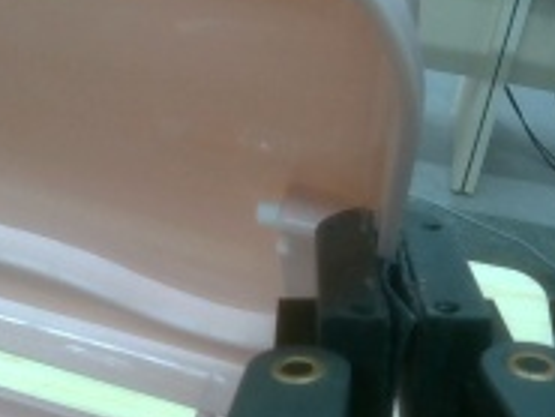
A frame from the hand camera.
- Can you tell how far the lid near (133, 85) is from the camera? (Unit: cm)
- Approx. 16.4cm.
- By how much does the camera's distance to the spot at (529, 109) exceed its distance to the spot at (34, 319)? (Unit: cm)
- Approx. 181.1cm.
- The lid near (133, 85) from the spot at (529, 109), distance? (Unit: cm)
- Approx. 203.9cm.
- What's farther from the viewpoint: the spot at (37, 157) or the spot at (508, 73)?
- The spot at (508, 73).
